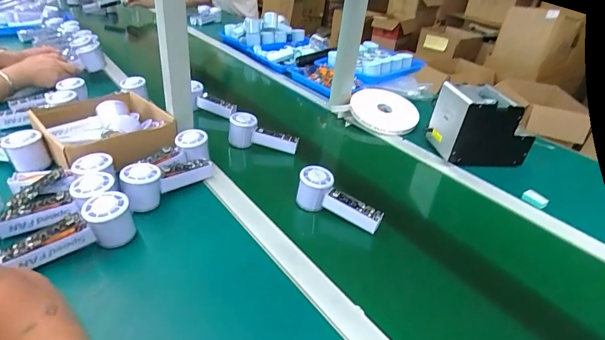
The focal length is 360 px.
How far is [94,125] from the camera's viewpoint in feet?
2.303

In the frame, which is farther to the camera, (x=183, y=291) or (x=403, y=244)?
(x=403, y=244)

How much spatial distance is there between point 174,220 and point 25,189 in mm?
230

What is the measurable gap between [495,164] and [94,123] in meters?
0.863

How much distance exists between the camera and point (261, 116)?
122.4cm

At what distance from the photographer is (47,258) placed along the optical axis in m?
0.454

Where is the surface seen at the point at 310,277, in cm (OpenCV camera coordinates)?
(1.0, 14.8, 49.1)

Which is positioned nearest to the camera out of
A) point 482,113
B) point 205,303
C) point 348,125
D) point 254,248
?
point 205,303

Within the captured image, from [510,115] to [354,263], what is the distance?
46.3 centimetres

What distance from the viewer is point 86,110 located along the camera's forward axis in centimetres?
70.8

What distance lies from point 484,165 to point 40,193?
0.876m

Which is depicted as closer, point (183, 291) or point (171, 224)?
point (183, 291)

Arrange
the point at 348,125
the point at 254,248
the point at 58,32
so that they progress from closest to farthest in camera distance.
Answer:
the point at 254,248 < the point at 348,125 < the point at 58,32

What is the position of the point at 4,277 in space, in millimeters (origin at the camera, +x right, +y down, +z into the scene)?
(-272, 98, 328)

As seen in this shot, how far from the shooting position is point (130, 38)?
188.2cm

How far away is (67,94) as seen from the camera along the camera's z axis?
0.797 metres

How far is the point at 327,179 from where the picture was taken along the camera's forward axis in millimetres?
604

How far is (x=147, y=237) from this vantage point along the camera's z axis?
0.533m

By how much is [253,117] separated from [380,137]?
0.332 metres

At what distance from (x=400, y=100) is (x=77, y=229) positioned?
2.632ft

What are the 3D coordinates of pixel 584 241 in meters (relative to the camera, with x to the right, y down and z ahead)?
(0.547, 0.138, 0.695)

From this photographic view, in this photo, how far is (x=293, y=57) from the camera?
1.328m

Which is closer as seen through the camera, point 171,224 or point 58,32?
point 171,224
